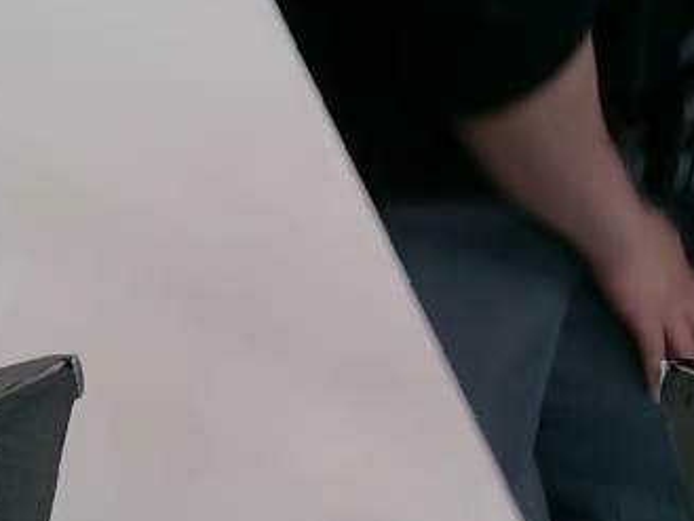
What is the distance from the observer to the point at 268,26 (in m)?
0.252

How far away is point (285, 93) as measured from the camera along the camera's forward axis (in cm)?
23.6

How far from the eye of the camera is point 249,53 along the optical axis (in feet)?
0.794

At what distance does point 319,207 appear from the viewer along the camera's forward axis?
213 millimetres

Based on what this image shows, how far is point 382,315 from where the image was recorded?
0.198 meters

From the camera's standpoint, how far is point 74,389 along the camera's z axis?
0.102 m

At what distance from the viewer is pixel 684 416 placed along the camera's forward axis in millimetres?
101

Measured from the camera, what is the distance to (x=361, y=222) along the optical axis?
21.5 cm
